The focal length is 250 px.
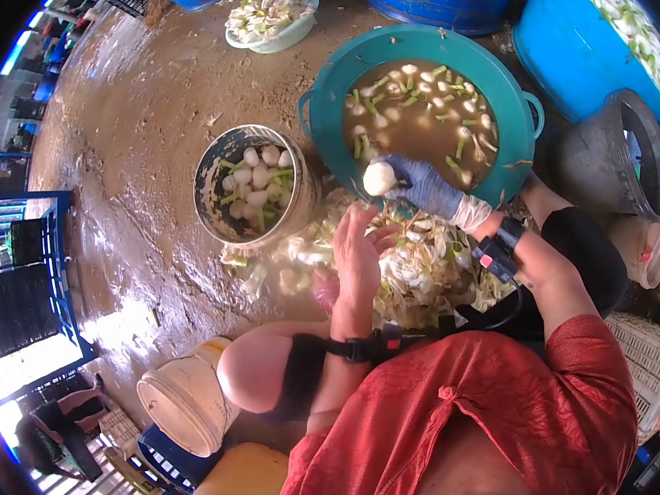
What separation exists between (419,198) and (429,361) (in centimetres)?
21.9

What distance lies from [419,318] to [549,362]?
0.385 meters

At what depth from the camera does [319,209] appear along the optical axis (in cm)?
66.5

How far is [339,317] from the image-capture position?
1.072 feet

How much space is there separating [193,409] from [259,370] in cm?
36.7

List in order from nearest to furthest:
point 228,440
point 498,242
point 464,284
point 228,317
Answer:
point 498,242
point 464,284
point 228,317
point 228,440

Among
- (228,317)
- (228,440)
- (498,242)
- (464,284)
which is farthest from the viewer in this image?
(228,440)

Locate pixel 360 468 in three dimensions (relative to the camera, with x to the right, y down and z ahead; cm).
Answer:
(2.3, 19.3, 15.6)

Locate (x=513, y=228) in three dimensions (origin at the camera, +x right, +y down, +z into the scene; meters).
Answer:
(0.253, -0.027, 0.283)

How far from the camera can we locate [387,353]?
1.086 ft

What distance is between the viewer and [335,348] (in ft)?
1.083

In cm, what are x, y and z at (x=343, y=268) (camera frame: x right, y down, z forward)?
(1.8, 2.7, 32.5)

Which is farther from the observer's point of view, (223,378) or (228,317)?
(228,317)

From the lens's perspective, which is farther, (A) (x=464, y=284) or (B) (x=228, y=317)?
(B) (x=228, y=317)

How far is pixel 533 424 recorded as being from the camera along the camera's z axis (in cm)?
11.1

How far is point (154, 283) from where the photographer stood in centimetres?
81.9

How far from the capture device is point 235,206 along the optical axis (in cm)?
58.9

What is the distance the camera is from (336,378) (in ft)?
1.023

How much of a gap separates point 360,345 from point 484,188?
46.8 cm

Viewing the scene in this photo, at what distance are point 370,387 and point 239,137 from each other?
1.755ft

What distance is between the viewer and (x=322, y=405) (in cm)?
30.6

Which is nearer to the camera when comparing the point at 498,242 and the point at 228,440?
the point at 498,242

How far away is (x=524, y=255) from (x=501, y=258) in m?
0.041
